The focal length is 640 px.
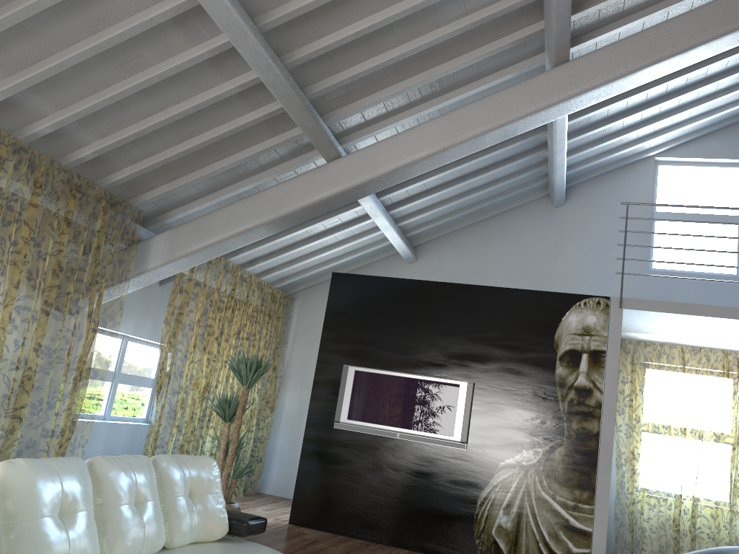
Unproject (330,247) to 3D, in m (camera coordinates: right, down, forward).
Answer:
(-0.48, -0.37, 7.80)

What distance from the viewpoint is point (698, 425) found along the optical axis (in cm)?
1169

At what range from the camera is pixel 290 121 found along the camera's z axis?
5216mm

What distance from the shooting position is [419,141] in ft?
17.2

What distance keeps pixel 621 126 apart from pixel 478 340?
2.97m

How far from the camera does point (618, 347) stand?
5.93 metres

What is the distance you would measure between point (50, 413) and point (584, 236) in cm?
777

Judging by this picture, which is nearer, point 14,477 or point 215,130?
point 14,477

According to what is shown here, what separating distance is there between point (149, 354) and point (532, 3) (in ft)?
18.2

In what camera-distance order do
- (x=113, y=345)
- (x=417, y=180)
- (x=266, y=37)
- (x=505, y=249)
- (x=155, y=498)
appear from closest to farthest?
(x=155, y=498), (x=266, y=37), (x=417, y=180), (x=505, y=249), (x=113, y=345)

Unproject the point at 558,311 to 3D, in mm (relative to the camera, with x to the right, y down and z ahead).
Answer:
(1819, 337, 6170)

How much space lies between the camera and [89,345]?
1305 cm

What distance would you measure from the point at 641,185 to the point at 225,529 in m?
6.64

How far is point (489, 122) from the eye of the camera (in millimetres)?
5119

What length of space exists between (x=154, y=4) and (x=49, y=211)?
21.3 feet

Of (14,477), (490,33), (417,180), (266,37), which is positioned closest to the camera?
(14,477)

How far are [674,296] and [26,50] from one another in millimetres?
6891

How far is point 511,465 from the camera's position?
5.93 metres

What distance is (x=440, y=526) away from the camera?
5967 mm

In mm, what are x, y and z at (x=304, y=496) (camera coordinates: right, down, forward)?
(-644, 2192, 6384)

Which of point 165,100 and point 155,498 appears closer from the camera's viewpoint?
point 155,498

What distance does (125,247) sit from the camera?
34.0 ft
